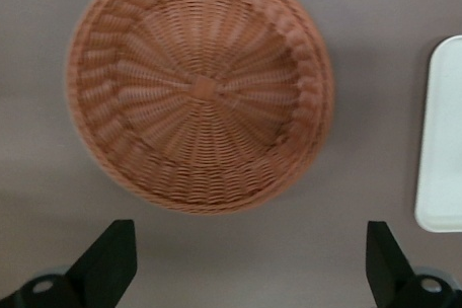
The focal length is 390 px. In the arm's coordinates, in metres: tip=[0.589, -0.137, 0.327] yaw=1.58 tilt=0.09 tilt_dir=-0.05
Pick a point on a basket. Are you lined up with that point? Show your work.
Basket: at (201, 74)
Going straight down, the gripper lands at: (272, 78)
Offset right in the image ≈ -0.085 m
Offset up in the image ≈ 0.007 m
Image right, in the arm's axes = (cos(yaw), sin(yaw)) = (cos(1.58), sin(1.58)) = (-0.009, 1.000)
Image up, in the arm's axes = (-sin(yaw), cos(yaw)) = (-1.000, -0.009)
Move = offset right × image right + offset up × image up = -0.085 × (-0.009, 1.000) + 0.007 × (-1.000, -0.009) = (-0.006, -0.085) m
New position = tip + move = (0.589, -0.137) + (-0.006, -0.085) = (0.583, -0.222) m
Length of the move = √((-0.006)² + (-0.085)²) = 0.085 m
Lined up (within 0.02 m)? 0.085 ≥ 0.02, so no
